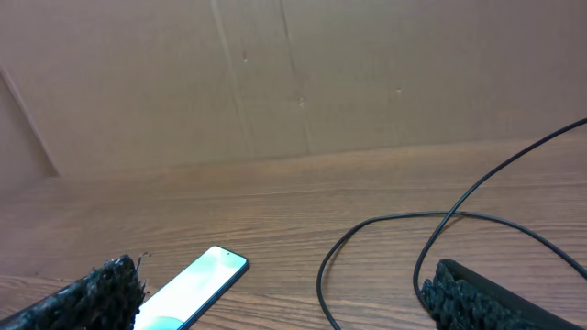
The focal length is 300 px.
Can you tell how far the spot at pixel (576, 93) is from the camera? Report lengths in m.
Answer:
approx. 0.488 metres
Check whether the spot at pixel (575, 182) lies at a greater depth than the spot at pixel (298, 184). (yes/no)
Answer:
no
Tell me the distance between the camera and the spot at pixel (364, 73). Report lengths in m.
Answer:
approx. 0.567 metres
Estimate the camera's range to the spot at pixel (466, 159). Report lengths in m.
Answer:
approx. 0.508 metres
Tell me how far into the scene the spot at pixel (121, 148) sits, measured from the camera. Report lengths in m.
Answer:
approx. 0.816 metres
